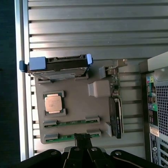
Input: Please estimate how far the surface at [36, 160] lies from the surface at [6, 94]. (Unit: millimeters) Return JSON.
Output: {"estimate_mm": 1262}
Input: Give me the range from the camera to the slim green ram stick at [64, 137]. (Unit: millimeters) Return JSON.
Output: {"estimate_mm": 352}
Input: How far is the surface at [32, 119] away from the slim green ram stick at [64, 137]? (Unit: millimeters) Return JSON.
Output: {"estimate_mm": 100}
